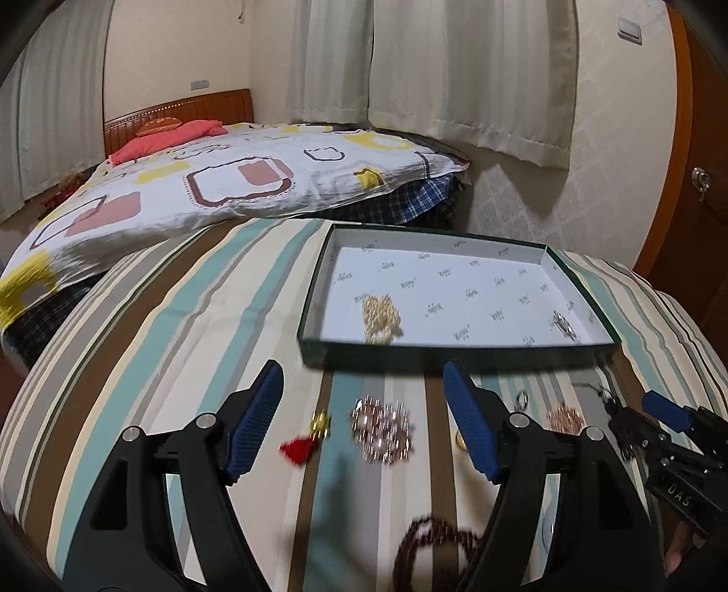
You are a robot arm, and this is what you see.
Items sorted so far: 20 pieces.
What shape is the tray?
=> Rectangular
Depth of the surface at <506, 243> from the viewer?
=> 37.3 centimetres
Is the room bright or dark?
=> Fairly bright
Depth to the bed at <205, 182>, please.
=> 54.8 centimetres
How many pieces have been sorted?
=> 20 pieces
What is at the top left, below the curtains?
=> It is a bed with a patterned cover.
